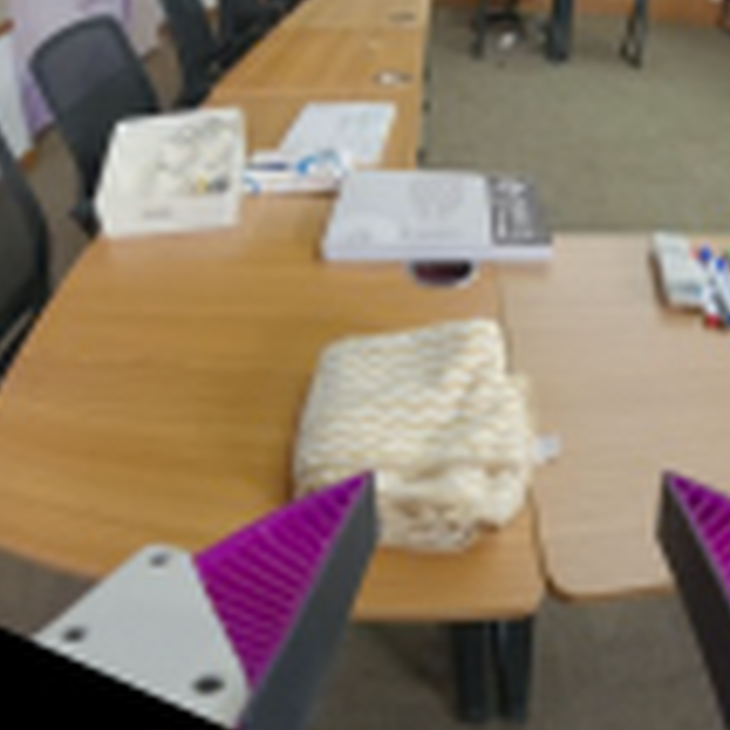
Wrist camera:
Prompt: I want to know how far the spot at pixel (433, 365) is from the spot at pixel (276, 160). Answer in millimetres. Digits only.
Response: 535

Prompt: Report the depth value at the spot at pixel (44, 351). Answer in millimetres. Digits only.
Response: 660

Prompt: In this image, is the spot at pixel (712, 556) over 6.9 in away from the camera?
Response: nope

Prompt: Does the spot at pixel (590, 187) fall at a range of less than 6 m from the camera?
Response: yep

